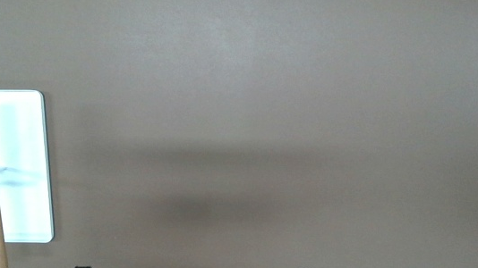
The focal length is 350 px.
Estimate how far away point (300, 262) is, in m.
0.557
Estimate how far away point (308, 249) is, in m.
0.553
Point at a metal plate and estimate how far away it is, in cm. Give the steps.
Location: (15, 110)
Endpoints: (10, 90), (37, 242)
Size in the image = √((37 − 10)² + (242 − 90)²) = 154 px
True size ≈ 23.8 cm
Distance from the camera = focal length × true size ÷ size in the image = 350 × 23.8 ÷ 154 = 54.1 cm
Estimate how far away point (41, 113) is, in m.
0.510
